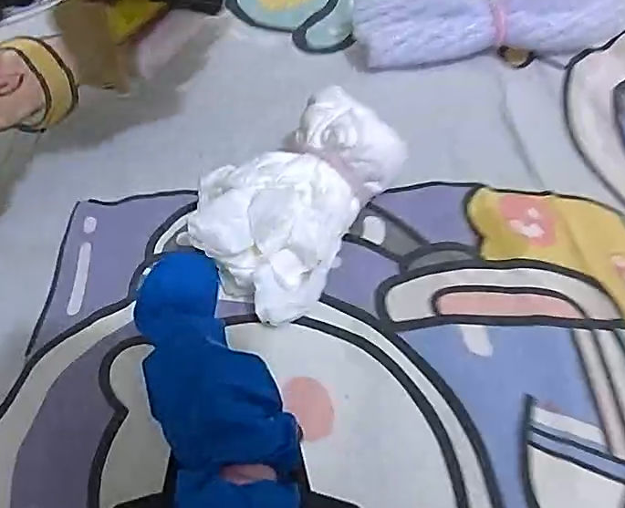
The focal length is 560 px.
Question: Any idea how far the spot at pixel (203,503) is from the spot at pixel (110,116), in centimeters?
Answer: 24.6 centimeters.

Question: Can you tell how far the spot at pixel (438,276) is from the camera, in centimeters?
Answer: 19.3 centimeters.

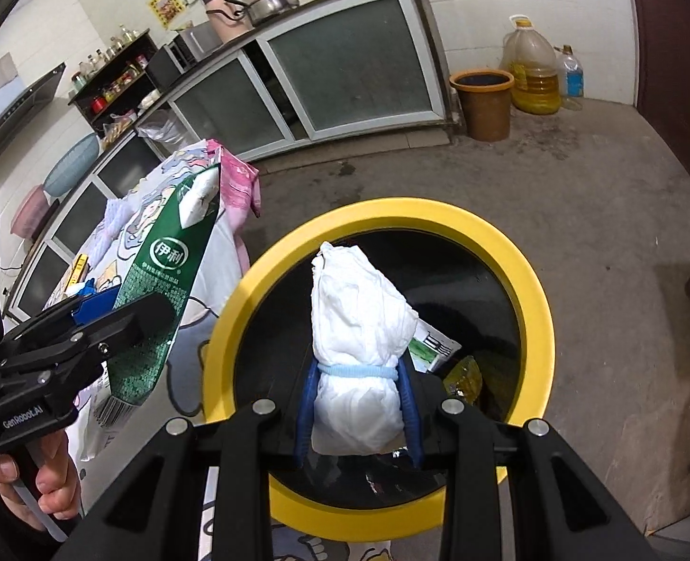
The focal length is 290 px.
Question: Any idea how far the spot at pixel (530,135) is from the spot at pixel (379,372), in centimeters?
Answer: 131.1 centimeters.

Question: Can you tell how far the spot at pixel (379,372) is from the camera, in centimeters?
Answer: 9.8 centimeters.

